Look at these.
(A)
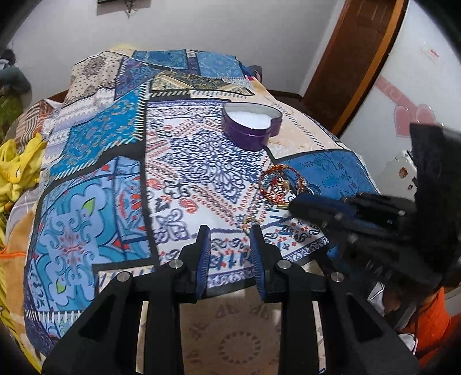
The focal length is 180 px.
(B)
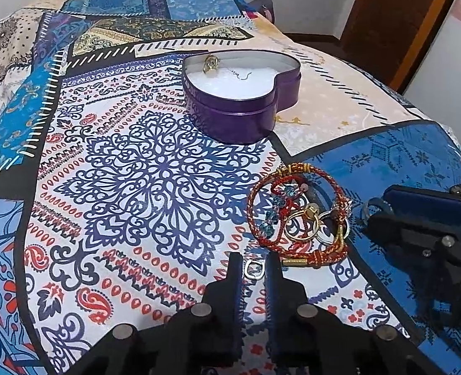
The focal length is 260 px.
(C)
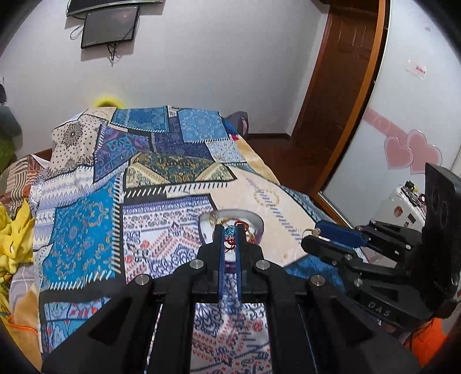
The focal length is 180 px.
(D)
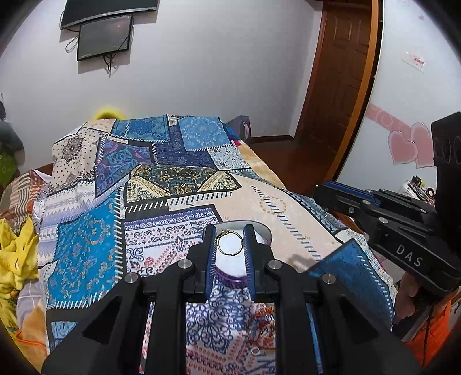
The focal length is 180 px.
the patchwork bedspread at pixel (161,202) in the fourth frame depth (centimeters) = 30.6
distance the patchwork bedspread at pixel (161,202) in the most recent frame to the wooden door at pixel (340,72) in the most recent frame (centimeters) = 198.4
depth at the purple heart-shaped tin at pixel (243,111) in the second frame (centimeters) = 15.7
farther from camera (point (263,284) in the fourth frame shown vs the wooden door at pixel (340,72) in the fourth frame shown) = wooden door at pixel (340,72) in the fourth frame shown
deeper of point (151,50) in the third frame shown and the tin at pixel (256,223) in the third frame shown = point (151,50) in the third frame shown
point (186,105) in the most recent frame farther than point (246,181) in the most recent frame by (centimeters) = 92.5
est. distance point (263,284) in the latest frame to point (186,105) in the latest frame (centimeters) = 149.6
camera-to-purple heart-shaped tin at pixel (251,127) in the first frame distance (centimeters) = 23.9
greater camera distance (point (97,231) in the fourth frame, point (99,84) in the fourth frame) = point (99,84) in the fourth frame
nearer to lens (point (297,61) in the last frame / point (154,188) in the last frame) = point (154,188) in the last frame
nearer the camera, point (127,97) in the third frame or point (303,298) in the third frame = point (303,298) in the third frame
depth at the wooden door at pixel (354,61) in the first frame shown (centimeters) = 112.3
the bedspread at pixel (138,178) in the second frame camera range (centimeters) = 15.4
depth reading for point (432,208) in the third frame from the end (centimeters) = 11.6
